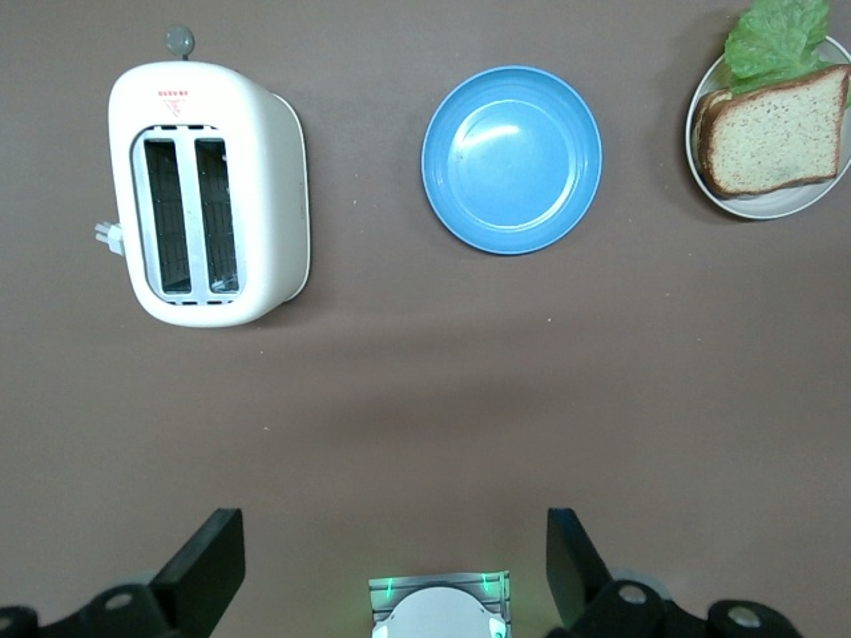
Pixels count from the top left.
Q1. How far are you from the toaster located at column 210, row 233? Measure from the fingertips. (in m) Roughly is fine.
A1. 0.38

